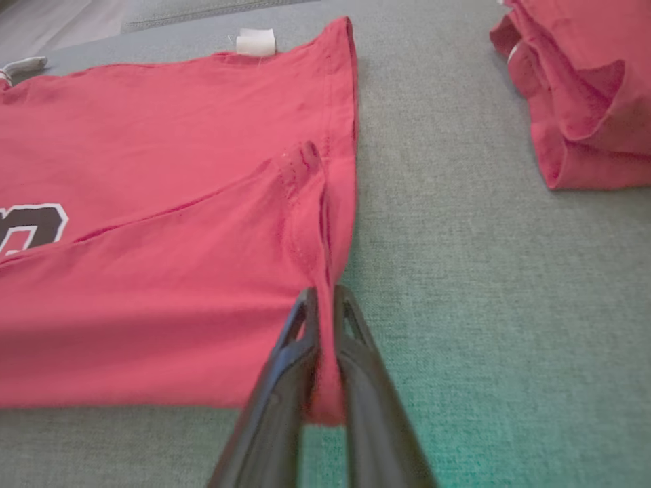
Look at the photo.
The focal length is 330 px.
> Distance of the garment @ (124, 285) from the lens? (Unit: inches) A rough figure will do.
5
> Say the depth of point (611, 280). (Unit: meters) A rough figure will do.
0.12
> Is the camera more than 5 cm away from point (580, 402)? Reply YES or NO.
YES
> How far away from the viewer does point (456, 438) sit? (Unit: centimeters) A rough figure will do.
10
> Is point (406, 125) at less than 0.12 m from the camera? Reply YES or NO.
NO
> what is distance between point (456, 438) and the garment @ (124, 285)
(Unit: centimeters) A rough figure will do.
13
